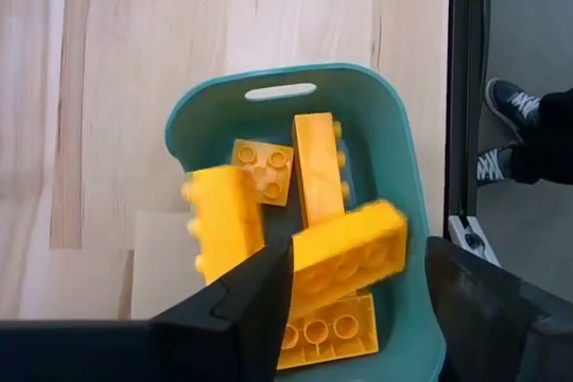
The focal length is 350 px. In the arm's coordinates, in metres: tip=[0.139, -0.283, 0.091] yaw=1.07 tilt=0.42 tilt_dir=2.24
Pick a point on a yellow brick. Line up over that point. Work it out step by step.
Yellow brick: at (348, 249)
Where the gripper would land: (336, 240)
Offset right in the picture ≈ 0.006 m
Offset up in the picture ≈ -0.004 m
Picture right, in the arm's axes = (cos(yaw), sin(yaw)) = (cos(1.07), sin(1.07)) = (0.480, 0.877)
Picture up, in the arm's axes = (-sin(yaw), cos(yaw)) = (-0.877, 0.480)
Move = offset right * picture right + offset up * picture up = 0.006 * (0.480, 0.877) + (-0.004) * (-0.877, 0.480) = (0.006, 0.003) m
Target = tip + move = (0.139, -0.283) + (0.006, 0.003) = (0.145, -0.280) m
Length of the move = sqrt(0.006^2 + 0.003^2) = 0.007 m
Lined up before moving (within 0.02 m)? 0.007 < 0.02, so yes
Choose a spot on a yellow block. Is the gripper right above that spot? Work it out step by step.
Yellow block: at (226, 226)
Where the gripper would land: (336, 240)
Offset right in the picture ≈ -0.048 m
Offset up in the picture ≈ 0.007 m
Picture right, in the arm's axes = (cos(yaw), sin(yaw)) = (cos(1.07), sin(1.07)) = (0.480, 0.877)
Picture up, in the arm's axes = (-sin(yaw), cos(yaw)) = (-0.877, 0.480)
Move = offset right * picture right + offset up * picture up = -0.048 * (0.480, 0.877) + 0.007 * (-0.877, 0.480) = (-0.029, -0.039) m
Target = tip + move = (0.139, -0.283) + (-0.029, -0.039) = (0.110, -0.322) m
Length of the move = sqrt((-0.029)^2 + (-0.039)^2) = 0.049 m
Lined up (within 0.02 m)? 0.049 >= 0.02, so no
